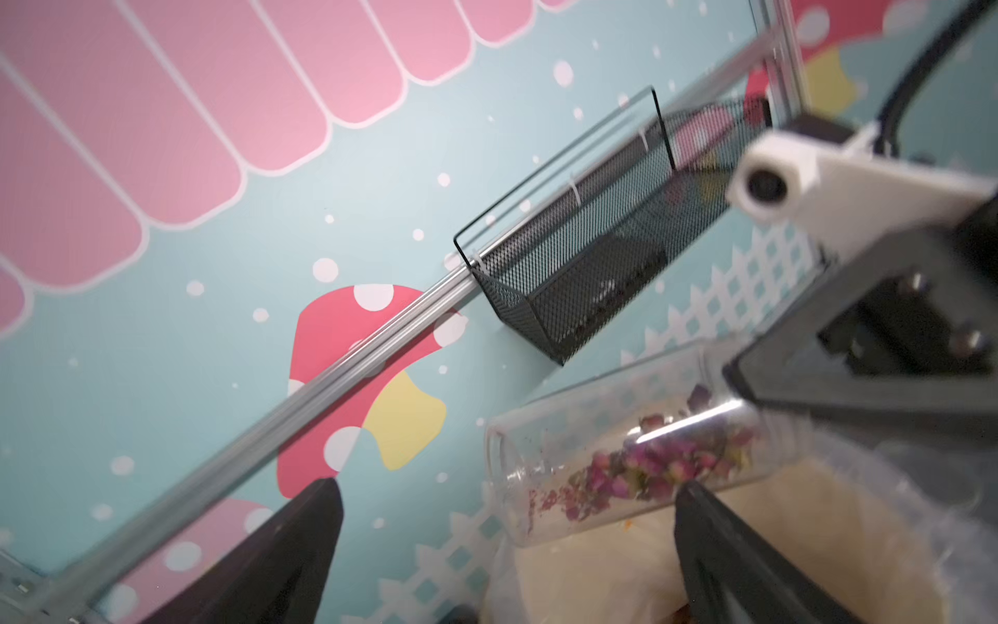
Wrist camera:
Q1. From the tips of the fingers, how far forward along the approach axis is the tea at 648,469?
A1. approximately 38 mm

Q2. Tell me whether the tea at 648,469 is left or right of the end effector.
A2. right

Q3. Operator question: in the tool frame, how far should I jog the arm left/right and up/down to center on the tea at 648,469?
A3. right by 60 mm / down by 35 mm

